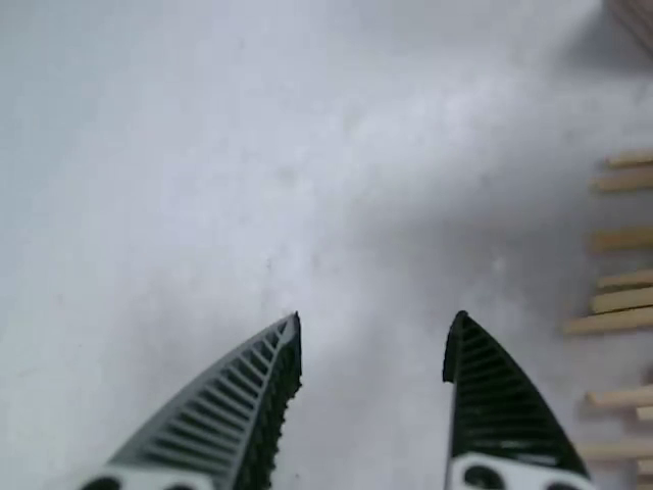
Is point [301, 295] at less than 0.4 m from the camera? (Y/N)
Y
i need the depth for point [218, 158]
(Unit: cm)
About 20.9 cm.
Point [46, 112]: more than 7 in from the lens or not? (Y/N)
Y
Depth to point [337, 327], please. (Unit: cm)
Approximately 16.6 cm.
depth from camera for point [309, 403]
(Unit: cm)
It's about 16.1 cm away.
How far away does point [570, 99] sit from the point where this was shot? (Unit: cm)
The camera is 16.0 cm from point [570, 99].
